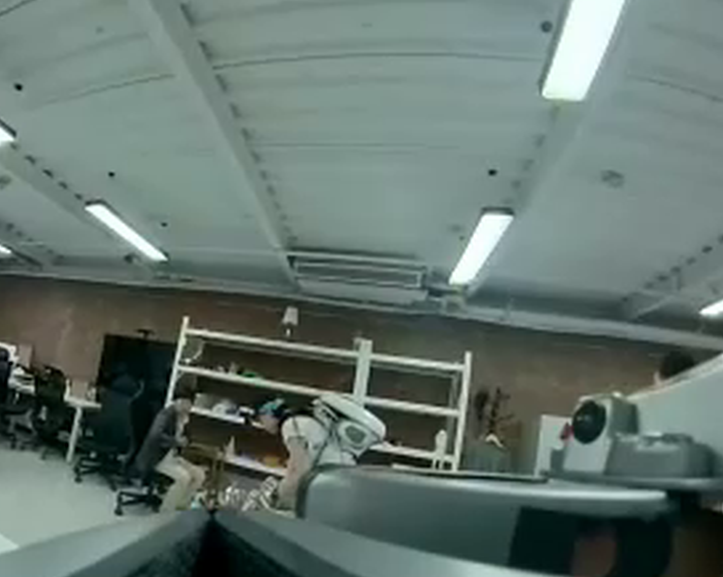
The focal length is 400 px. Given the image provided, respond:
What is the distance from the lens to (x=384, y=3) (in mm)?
1695

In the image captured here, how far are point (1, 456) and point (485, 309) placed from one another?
5.57m

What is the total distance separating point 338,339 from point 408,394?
3.244ft

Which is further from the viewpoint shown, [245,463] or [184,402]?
[245,463]

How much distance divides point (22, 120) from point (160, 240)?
227.6 centimetres

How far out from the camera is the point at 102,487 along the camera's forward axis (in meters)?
3.14

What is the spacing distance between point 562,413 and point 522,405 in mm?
480

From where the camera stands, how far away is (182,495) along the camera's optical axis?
9.568 ft

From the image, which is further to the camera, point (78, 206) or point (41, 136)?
point (78, 206)

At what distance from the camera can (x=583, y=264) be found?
4018 millimetres

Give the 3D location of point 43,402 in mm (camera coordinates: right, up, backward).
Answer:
(-3656, -1365, -3599)

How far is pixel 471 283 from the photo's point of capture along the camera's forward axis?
172.12 inches

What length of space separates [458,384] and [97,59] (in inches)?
169.98

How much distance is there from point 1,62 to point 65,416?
155.58 inches

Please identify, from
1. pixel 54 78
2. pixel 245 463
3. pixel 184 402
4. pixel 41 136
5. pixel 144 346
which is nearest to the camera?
pixel 54 78

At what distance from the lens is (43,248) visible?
14.450 feet

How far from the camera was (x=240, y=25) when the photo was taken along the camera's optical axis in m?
1.75

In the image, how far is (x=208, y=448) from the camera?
12.053 ft

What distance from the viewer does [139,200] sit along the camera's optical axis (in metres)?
3.40

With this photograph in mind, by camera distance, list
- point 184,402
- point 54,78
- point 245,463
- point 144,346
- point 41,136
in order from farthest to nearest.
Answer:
point 144,346, point 245,463, point 184,402, point 41,136, point 54,78

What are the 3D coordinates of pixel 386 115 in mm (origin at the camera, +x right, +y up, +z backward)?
(186, 1023, -2416)

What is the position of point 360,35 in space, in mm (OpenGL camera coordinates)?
(60, 1220, -1866)
